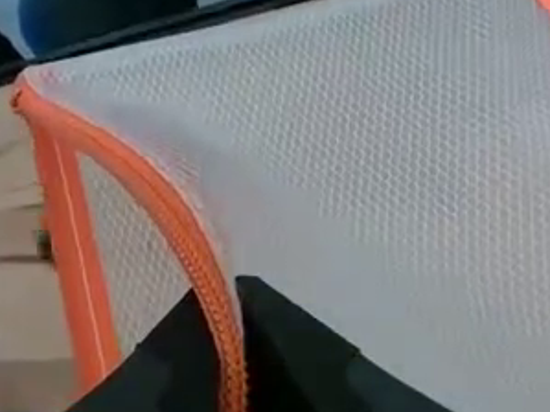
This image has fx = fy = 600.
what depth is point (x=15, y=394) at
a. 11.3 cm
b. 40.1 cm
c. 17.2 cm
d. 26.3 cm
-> d
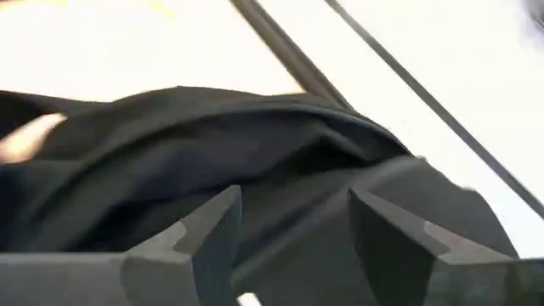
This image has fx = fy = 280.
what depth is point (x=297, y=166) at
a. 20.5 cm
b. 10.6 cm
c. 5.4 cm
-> a
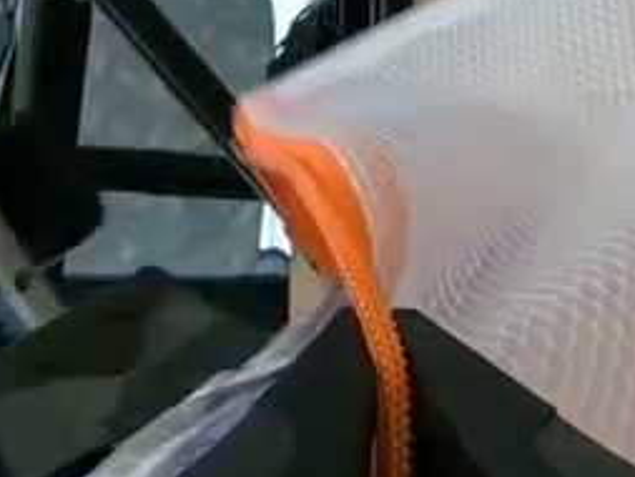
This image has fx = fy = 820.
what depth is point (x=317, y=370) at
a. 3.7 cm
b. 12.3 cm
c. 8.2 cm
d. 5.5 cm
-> c
